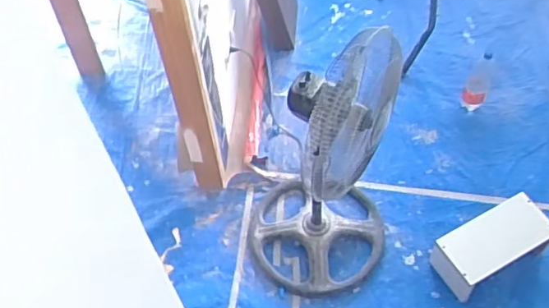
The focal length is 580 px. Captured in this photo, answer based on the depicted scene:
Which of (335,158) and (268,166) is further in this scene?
(268,166)

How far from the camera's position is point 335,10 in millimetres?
2730

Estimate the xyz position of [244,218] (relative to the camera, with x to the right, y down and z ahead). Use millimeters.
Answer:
(-107, 229, 2069)

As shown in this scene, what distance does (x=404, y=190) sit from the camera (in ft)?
6.808

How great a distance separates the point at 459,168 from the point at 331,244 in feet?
1.836

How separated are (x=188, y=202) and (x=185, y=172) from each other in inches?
6.01

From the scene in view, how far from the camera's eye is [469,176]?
2.027 m

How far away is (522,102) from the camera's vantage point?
222.2cm

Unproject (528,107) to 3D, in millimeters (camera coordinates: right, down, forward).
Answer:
(968, -178, 2212)

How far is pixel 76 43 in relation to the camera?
243.5 centimetres

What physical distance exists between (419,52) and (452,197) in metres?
0.766

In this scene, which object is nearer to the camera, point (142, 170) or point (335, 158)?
point (335, 158)

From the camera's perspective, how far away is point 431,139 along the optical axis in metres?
2.231

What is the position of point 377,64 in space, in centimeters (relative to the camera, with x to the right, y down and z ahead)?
(26.3, -22.8, 147.8)

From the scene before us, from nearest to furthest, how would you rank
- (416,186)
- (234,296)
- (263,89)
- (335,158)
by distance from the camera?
(335,158) < (234,296) < (416,186) < (263,89)

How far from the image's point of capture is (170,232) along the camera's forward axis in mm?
2056

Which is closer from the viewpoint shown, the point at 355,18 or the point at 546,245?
the point at 546,245

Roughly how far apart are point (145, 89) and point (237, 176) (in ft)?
2.081

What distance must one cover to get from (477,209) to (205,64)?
100.8cm

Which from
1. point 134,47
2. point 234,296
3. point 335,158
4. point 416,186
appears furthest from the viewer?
point 134,47

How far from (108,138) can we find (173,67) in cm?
78.6

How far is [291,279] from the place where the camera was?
192.0 centimetres

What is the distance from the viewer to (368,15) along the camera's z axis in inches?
103.98
